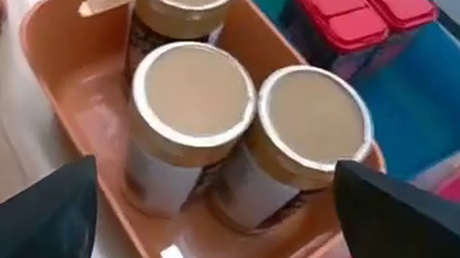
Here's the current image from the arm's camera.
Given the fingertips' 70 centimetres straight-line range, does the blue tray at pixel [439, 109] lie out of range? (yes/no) No.
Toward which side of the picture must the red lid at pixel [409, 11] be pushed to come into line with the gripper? Left.
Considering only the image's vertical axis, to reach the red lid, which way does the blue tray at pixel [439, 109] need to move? Up.
